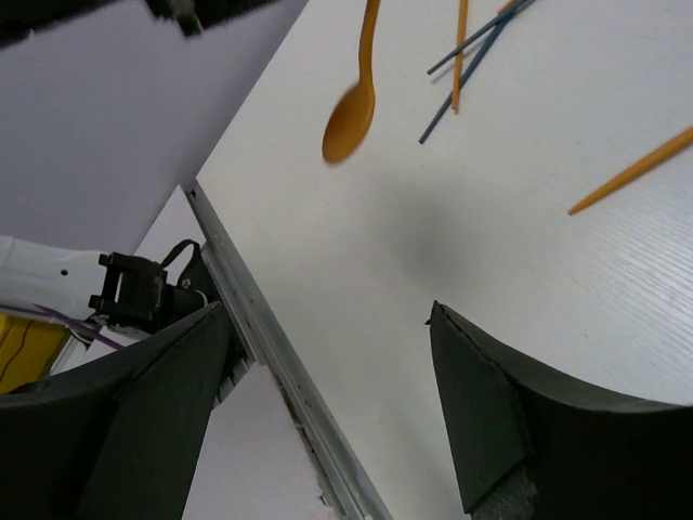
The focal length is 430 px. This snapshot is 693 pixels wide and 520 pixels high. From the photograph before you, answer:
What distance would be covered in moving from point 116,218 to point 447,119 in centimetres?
60.9

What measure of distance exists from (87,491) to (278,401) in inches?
14.79

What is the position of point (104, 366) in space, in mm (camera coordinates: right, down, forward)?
(-51, 21, 88)

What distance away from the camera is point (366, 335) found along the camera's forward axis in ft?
1.281

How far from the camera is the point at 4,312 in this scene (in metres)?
0.776

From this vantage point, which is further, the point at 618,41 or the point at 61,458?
the point at 618,41

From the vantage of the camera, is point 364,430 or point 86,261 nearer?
point 364,430

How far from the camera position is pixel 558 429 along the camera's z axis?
0.061 metres

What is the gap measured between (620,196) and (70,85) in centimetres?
69.7

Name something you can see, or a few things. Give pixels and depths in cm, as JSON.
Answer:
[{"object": "held spoon", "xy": [352, 107], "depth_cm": 21.5}]

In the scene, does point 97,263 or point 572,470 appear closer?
point 572,470

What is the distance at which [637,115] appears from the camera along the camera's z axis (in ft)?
0.963

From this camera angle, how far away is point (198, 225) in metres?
0.660

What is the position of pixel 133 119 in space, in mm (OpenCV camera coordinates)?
(-338, -233, 667)

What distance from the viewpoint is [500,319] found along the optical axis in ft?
1.028

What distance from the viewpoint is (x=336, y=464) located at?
37.1cm

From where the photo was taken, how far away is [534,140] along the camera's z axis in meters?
0.339

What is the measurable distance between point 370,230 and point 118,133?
48.9 centimetres
